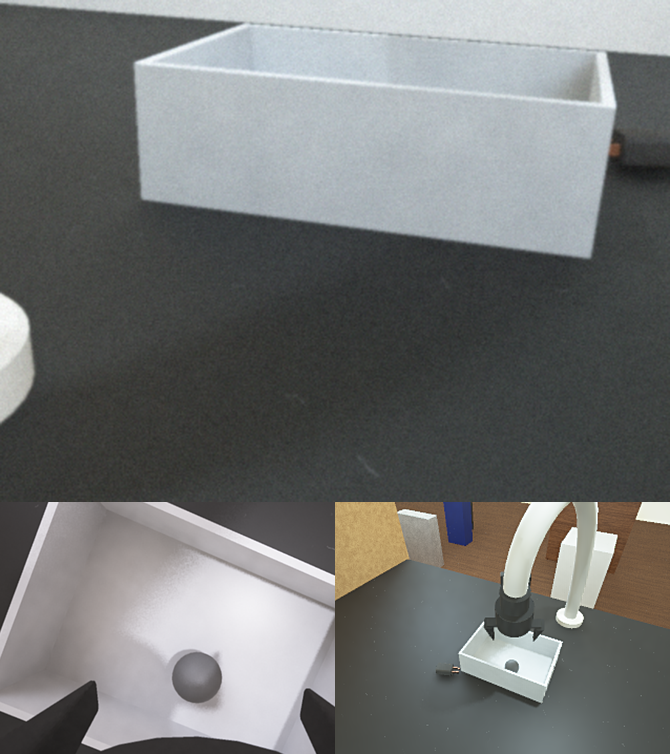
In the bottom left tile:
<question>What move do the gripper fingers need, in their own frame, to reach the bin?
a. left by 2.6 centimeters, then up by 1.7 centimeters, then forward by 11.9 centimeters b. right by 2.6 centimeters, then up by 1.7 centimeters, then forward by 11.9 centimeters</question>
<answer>a.</answer>
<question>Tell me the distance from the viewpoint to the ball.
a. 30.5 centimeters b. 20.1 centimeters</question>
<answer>b.</answer>
